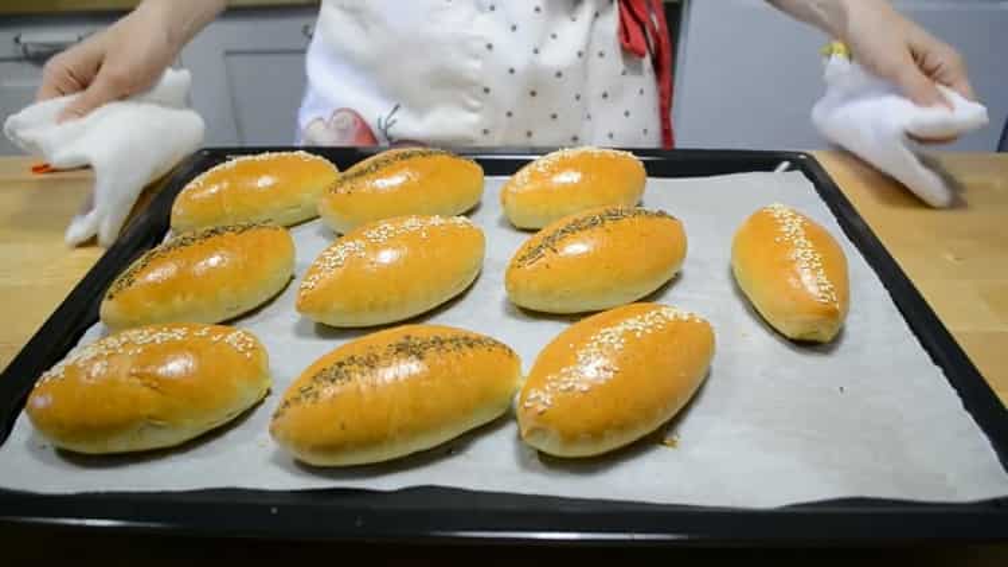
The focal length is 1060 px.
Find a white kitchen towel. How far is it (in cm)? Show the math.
Location: (890, 125)
Edges: (827, 92), (953, 192)
Apparent span = √((953 - 827)² + (192 - 92)²) = 161 px
Physical span ≈ 11.6 cm
Depth = focal length × physical span / apparent span = 1060 × 11.6 / 161 = 76.4 cm
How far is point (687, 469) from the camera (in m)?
0.54
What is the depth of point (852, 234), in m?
0.70
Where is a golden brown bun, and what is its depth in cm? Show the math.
Location: (394, 395)
Edges: (270, 430), (518, 360)
Apparent span = √((518 - 270)² + (430 - 360)²) = 258 px
Physical span ≈ 13.2 cm
Depth = focal length × physical span / apparent span = 1060 × 13.2 / 258 = 54.2 cm
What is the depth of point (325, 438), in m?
0.53
